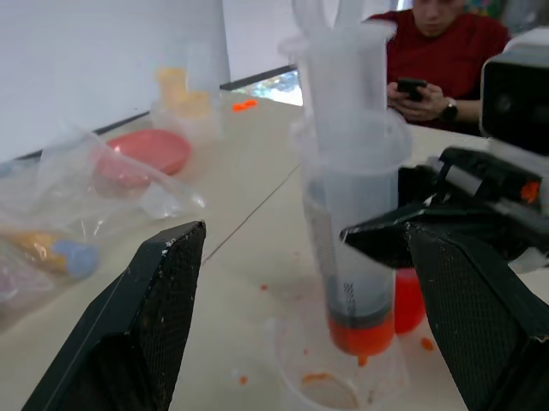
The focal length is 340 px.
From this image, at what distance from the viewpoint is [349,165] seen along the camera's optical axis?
12.5 centimetres

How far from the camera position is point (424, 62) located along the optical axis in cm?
103.2

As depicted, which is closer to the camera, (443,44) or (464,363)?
(464,363)

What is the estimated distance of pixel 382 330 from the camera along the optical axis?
178mm

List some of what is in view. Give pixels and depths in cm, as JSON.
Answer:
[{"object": "syringe", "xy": [345, 272], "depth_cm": 15.1}, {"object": "small cup", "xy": [339, 390], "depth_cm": 25.8}]

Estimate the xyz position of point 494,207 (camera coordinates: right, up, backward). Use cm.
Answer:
(9.1, 0.0, -13.9)

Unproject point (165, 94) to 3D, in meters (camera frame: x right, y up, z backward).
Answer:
(-0.184, 0.193, -0.569)

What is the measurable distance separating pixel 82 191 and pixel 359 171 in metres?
0.387

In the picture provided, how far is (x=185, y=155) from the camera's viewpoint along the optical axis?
512 mm

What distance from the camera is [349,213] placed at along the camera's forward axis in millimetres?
135

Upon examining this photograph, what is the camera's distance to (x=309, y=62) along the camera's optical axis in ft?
0.357

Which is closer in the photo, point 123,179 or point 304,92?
point 304,92

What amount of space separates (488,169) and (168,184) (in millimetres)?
346

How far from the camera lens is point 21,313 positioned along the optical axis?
0.299 metres

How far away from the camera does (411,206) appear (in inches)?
5.18

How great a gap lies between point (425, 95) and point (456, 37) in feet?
0.846

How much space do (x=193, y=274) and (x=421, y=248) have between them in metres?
0.062
